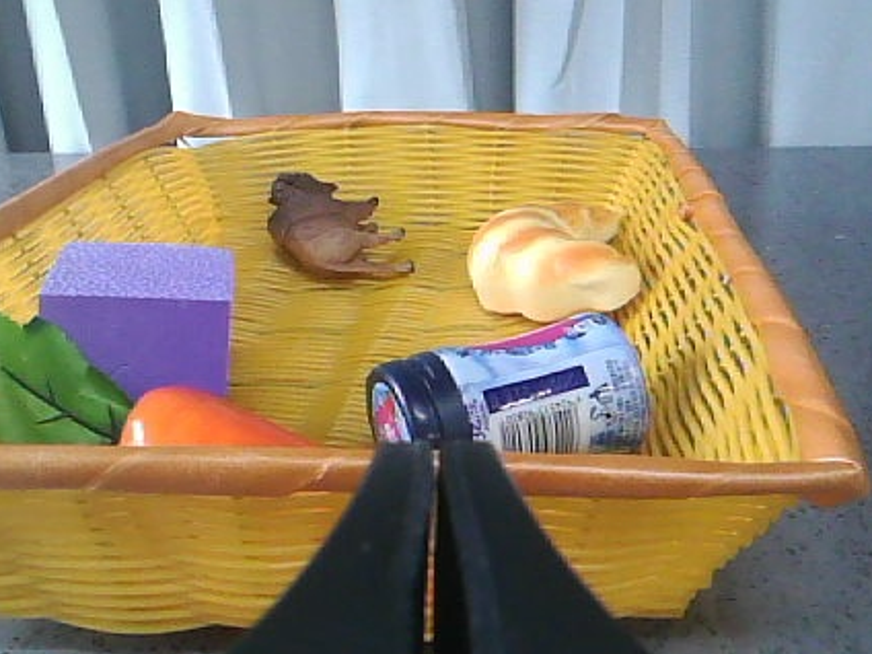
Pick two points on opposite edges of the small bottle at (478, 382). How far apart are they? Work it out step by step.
Real size: about 8.7 cm
Edges: (367, 382), (644, 382)
Size in pixels = 644 - 367 = 277 px
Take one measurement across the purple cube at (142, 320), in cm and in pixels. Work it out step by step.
Real size: about 5.5 cm
Edges: (52, 320), (229, 320)
Size in pixels = 229 - 52 = 177 px
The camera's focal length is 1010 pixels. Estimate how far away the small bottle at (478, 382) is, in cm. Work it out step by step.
Distance from the camera = focal length * real size / size in pixels = 1010 * 8.7 / 277 = 31.7 cm
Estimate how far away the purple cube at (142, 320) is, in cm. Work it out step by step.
Distance from the camera = focal length * real size / size in pixels = 1010 * 5.5 / 177 = 31.4 cm
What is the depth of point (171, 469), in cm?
21.6
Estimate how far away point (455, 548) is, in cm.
8.9
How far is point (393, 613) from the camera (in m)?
0.077
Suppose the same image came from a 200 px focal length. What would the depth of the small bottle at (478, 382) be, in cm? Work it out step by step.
Distance from the camera = focal length * real size / size in pixels = 200 * 8.7 / 277 = 6.3 cm
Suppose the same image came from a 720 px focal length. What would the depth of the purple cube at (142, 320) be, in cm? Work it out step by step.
Distance from the camera = focal length * real size / size in pixels = 720 * 5.5 / 177 = 22.4 cm
